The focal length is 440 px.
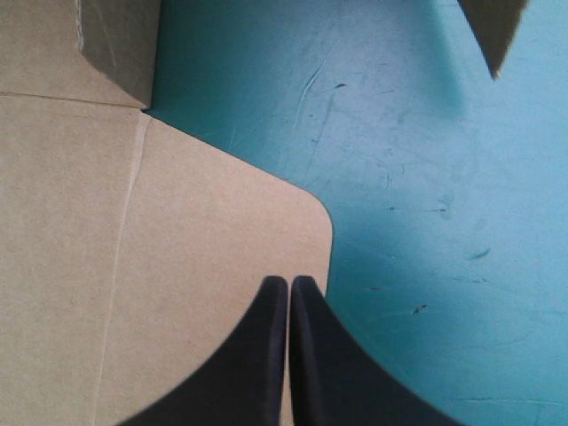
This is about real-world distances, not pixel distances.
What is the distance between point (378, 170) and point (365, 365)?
0.12 metres

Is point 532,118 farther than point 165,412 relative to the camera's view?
Yes

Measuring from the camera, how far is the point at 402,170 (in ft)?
0.61

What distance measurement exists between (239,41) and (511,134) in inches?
4.88

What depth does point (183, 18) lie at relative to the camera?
0.681 feet

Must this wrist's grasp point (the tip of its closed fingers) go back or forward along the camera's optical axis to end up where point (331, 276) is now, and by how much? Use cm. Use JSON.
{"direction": "forward", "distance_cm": 6.5}

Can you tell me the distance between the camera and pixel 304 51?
0.645ft

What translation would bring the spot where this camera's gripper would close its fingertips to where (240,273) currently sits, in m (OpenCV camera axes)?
(-0.020, 0.004, 0.071)

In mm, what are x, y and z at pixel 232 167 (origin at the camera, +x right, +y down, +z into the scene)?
(-23, -11, 197)

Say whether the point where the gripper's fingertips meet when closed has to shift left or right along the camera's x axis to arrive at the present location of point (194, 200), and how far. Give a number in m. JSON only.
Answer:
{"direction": "left", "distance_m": 0.041}

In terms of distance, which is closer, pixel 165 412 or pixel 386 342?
pixel 165 412

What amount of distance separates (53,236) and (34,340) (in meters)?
0.05

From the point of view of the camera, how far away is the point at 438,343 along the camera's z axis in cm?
17.8

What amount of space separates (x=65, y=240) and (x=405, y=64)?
0.17 meters

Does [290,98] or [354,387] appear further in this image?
[290,98]

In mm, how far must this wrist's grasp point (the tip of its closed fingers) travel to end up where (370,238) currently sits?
74

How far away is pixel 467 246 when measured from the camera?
0.18 m

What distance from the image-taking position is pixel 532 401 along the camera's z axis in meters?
0.17

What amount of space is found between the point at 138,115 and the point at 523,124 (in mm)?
166

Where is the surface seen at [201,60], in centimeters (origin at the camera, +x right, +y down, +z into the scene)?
(-3.8, -6.1, 20.5)

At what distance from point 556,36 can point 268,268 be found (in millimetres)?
152

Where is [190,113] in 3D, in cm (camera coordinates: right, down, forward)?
(-4.3, -3.7, 20.4)

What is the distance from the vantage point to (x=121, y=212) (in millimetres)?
204

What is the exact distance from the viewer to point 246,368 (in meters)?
0.07

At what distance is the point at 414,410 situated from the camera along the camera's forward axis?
6.3 cm
